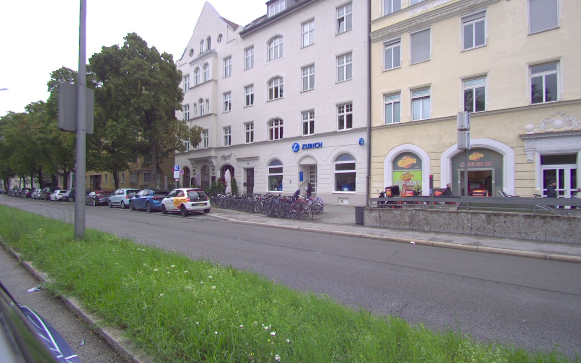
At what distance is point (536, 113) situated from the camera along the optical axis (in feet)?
48.2

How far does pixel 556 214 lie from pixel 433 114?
10.7 metres

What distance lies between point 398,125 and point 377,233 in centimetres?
1114

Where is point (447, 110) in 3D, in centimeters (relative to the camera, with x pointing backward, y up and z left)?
(-1732, 391, -924)

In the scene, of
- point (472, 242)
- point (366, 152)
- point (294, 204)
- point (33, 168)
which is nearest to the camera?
point (472, 242)

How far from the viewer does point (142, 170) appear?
44.2 meters

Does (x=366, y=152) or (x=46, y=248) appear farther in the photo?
(x=366, y=152)

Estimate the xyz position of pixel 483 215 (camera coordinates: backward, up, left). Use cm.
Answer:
(-903, -103, -590)

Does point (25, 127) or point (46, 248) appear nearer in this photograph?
point (46, 248)

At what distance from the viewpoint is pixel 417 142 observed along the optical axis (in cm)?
1833

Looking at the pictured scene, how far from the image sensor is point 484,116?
16.1 metres

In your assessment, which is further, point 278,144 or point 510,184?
point 278,144

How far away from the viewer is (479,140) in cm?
1623

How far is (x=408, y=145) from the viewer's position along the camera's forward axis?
18.6 m

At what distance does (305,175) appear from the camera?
992 inches

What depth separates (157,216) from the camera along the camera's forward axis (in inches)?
744

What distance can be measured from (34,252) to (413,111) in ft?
62.9

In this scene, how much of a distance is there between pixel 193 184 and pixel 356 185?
19.4m

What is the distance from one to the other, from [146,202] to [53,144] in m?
25.2

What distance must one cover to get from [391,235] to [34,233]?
9.64 metres

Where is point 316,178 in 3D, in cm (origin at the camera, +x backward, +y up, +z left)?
(-2508, 15, -256)

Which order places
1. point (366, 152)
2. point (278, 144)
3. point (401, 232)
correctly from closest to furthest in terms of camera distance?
1. point (401, 232)
2. point (366, 152)
3. point (278, 144)

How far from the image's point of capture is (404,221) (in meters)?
10.6
